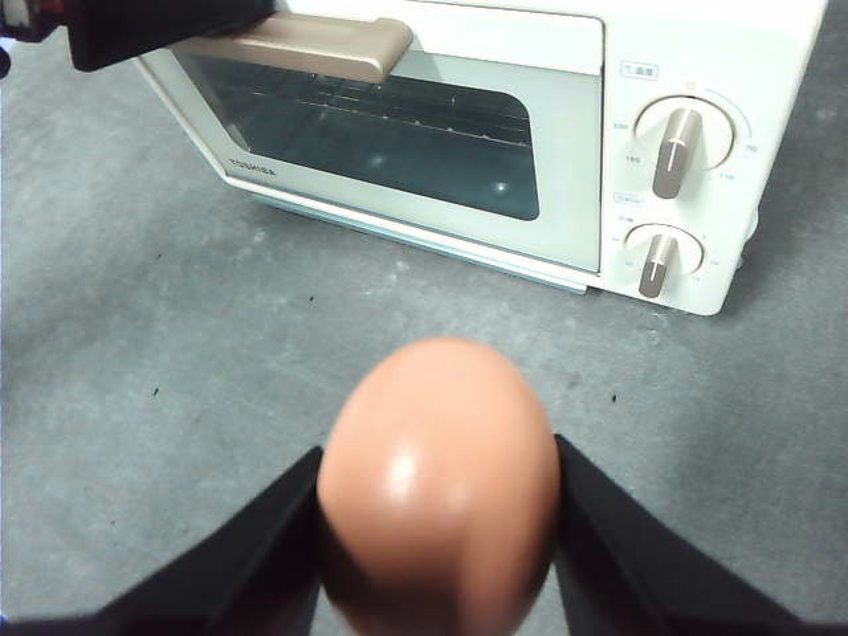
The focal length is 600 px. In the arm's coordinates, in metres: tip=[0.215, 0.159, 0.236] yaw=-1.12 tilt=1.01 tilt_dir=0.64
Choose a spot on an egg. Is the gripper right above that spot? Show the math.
Egg: pixel (437, 477)
Spot straight below the gripper: (439, 459)
Gap right in the picture ≈ 0.009 m
Gap up in the picture ≈ -0.016 m
Picture right, in the arm's axes = (cos(yaw), sin(yaw)) = (cos(-1.12), sin(-1.12)) = (0.436, -0.900)
Picture up, in the arm's axes = (-sin(yaw), cos(yaw)) = (0.900, 0.436)
Move = gap right × picture right + gap up × picture up = 0.009 × (0.436, -0.900) + (-0.016) × (0.900, 0.436) = (-0.010, -0.015) m
Target = tip + move = (0.215, 0.159) + (-0.010, -0.015) = (0.205, 0.144) m
Length of the move = √((-0.010)² + (-0.015)²) = 0.018 m
Lined up (within 0.02 m)? 0.018 < 0.02, so yes
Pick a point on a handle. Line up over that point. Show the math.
Handle: pixel (306, 52)
Spot straight below the gripper: (439, 459)
Gap right in the picture ≈ -0.060 m
Gap up in the picture ≈ 0.184 m
Picture right, in the arm's axes = (cos(yaw), sin(yaw)) = (cos(-1.12), sin(-1.12)) = (0.436, -0.900)
Picture up, in the arm's axes = (-sin(yaw), cos(yaw)) = (0.900, 0.436)
Move = gap right × picture right + gap up × picture up = -0.060 × (0.436, -0.900) + 0.184 × (0.900, 0.436) = (0.139, 0.134) m
Target = tip + move = (0.215, 0.159) + (0.139, 0.134) = (0.354, 0.293) m
Length of the move = √(0.139² + 0.134²) = 0.193 m
Lined up before the move (within 0.02 m)? 0.193 ≥ 0.02, so no
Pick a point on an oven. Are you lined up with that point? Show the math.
Oven: pixel (530, 133)
Spot straight below the gripper: (439, 459)
Gap right in the picture ≈ 0.024 m
Gap up in the picture ≈ 0.183 m
Picture right, in the arm's axes = (cos(yaw), sin(yaw)) = (cos(-1.12), sin(-1.12)) = (0.436, -0.900)
Picture up, in the arm's axes = (-sin(yaw), cos(yaw)) = (0.900, 0.436)
Move = gap right × picture right + gap up × picture up = 0.024 × (0.436, -0.900) + 0.183 × (0.900, 0.436) = (0.175, 0.058) m
Target = tip + move = (0.215, 0.159) + (0.175, 0.058) = (0.390, 0.217) m
Length of the move = √(0.175² + 0.058²) = 0.184 m
Lined up (within 0.02 m)? 0.184 ≥ 0.02, so no
